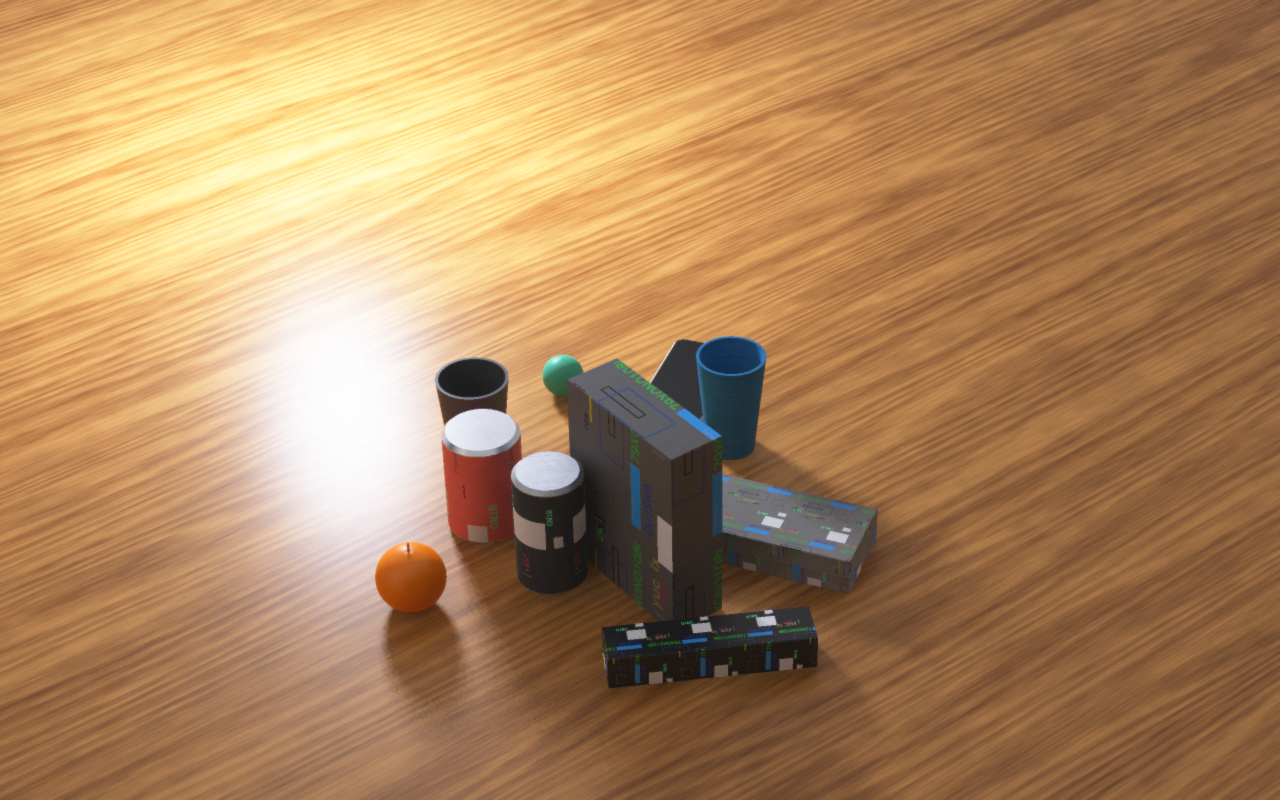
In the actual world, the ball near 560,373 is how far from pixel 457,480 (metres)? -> 0.25
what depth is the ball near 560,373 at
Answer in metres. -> 2.40
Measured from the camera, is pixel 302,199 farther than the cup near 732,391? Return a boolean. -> True
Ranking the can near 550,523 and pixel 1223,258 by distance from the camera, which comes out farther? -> pixel 1223,258
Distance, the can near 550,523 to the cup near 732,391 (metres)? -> 0.26
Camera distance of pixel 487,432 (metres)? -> 2.19
